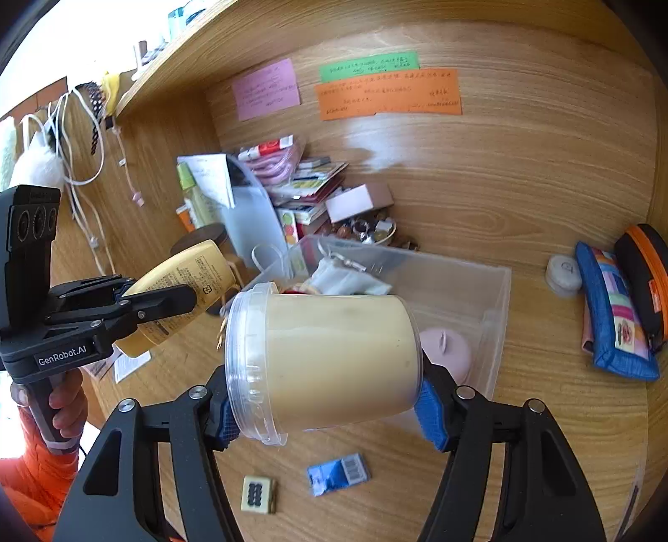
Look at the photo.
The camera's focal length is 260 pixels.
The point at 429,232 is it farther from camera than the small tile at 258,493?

Yes

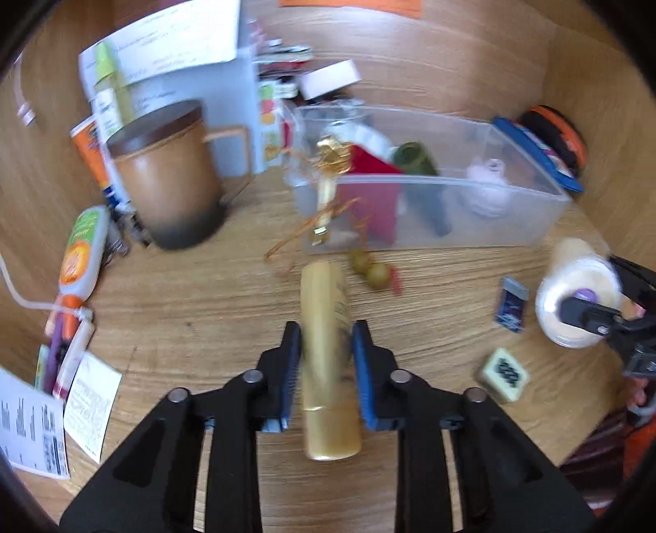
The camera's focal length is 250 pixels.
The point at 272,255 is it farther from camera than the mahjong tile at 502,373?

Yes

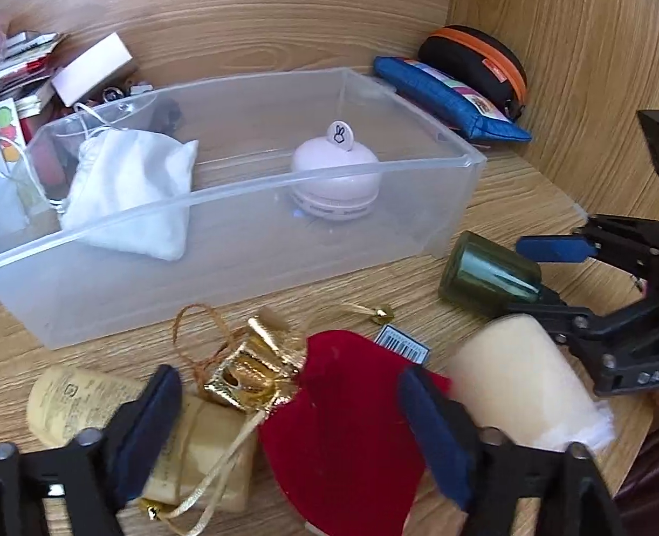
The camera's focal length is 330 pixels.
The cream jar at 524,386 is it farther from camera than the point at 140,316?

No

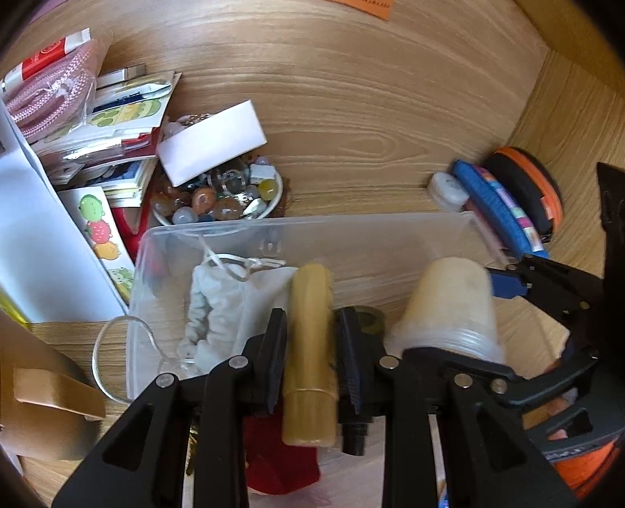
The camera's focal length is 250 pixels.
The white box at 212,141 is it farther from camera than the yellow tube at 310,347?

Yes

